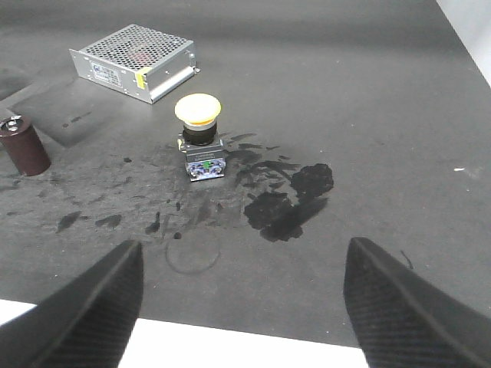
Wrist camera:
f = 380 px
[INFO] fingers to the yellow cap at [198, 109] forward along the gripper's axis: 0.216 m.
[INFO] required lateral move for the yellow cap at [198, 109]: Left.
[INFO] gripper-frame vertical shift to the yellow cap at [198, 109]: Up 0.006 m.
